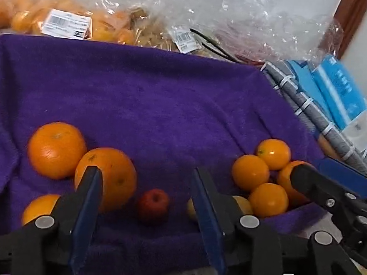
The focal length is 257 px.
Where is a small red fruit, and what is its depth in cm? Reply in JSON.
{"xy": [153, 205], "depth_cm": 15.8}
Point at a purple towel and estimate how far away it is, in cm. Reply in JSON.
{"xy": [134, 102], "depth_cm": 25.6}
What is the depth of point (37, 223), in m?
0.072
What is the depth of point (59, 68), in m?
0.246
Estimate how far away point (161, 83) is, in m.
0.290
